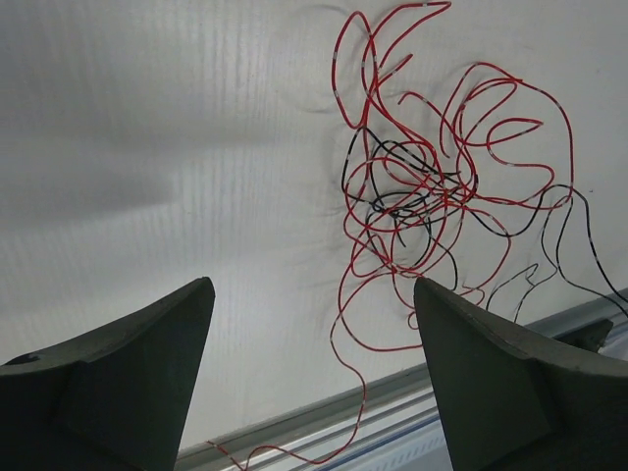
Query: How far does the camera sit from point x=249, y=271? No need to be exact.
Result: Roughly 22 cm.
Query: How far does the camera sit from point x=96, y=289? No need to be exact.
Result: Roughly 18 cm.
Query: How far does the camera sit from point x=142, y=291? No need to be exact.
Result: Roughly 19 cm.
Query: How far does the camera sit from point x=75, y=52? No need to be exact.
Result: Roughly 14 cm.
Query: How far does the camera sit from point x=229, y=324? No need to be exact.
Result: Roughly 23 cm.
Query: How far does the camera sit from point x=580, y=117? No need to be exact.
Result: Roughly 29 cm.
